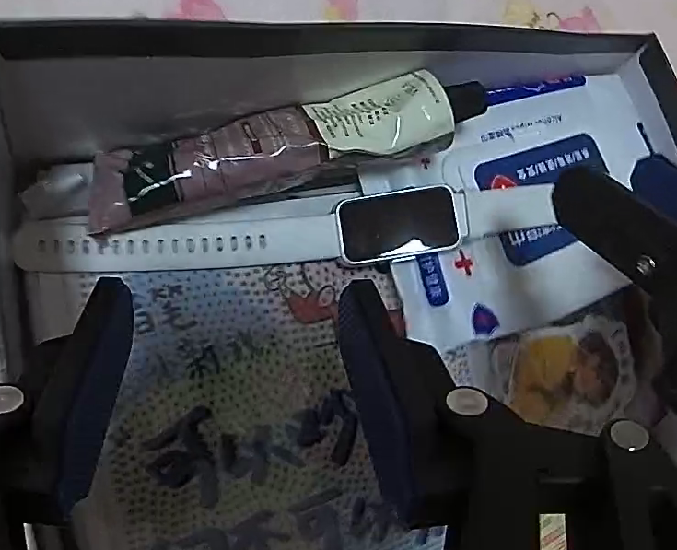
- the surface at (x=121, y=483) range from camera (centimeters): 16
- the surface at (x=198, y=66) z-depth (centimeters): 15
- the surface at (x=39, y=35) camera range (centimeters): 11
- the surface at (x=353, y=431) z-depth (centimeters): 19
